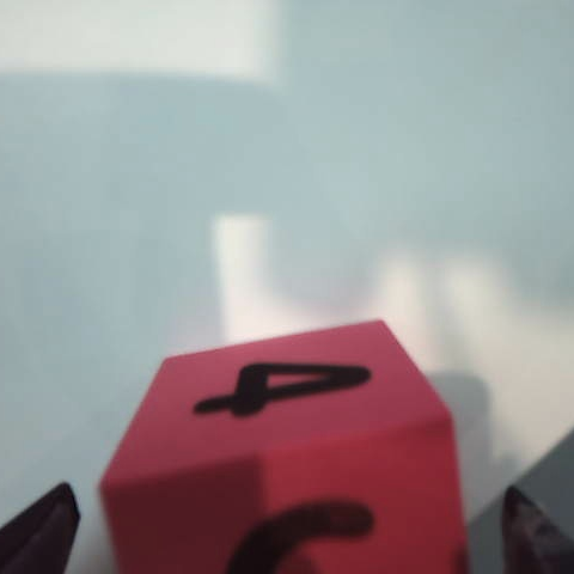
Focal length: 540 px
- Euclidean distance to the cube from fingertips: 2 cm
